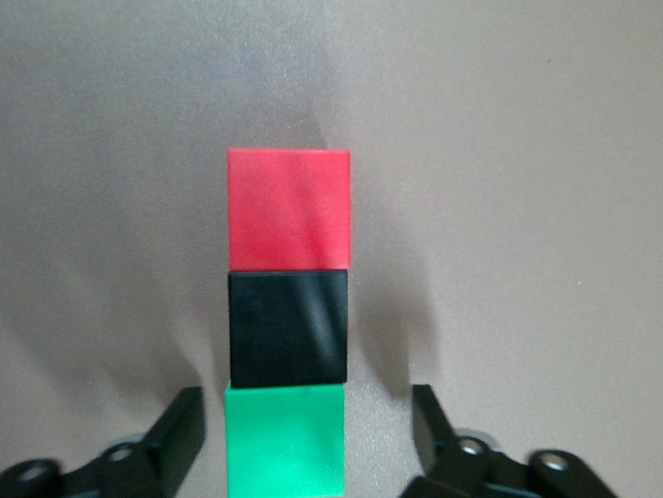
Input: how far apart the red cube seen at (288, 208) and the green cube seen at (285, 439)
In cm, please.
Output: 6.5 cm
Input: What's the depth to the black cube seen at (288, 327) (cm)?
Output: 11.1 cm
Input: From this photo, how wide is the black cube seen at (288, 327) (cm)?
Output: 3.2 cm
Input: Tell me the distance from the viewpoint to the red cube seen at (288, 208). In cm, please.
Output: 10.8 cm
